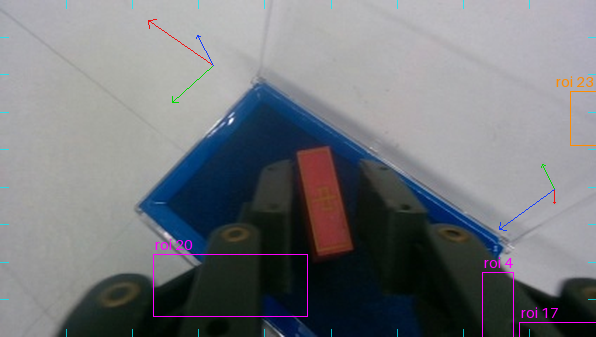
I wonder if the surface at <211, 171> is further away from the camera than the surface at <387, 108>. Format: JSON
{"estimate": false}
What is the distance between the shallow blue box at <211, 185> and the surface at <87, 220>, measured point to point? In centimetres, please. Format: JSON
{"estimate_cm": 7}
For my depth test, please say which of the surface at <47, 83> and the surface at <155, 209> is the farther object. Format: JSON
{"estimate": "surface at <47, 83>"}
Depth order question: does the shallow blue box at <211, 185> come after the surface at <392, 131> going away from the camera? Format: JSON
{"estimate": false}
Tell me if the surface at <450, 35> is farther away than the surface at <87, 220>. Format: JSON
{"estimate": true}
